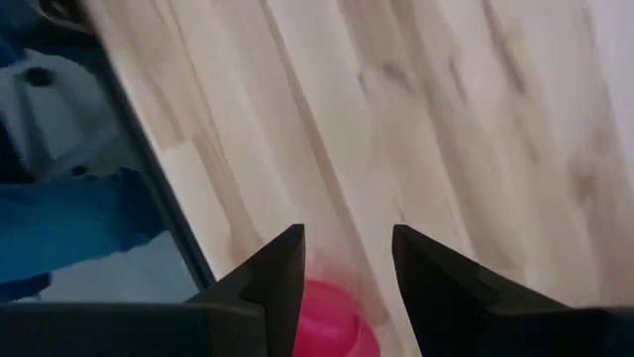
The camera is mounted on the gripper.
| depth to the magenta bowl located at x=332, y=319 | 271 mm. |
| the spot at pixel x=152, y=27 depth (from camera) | 252 mm. |
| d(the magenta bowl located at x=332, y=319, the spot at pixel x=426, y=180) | 141 mm. |
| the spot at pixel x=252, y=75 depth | 256 mm. |
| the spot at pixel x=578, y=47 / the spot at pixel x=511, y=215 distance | 136 mm. |
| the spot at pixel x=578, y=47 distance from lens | 237 mm. |
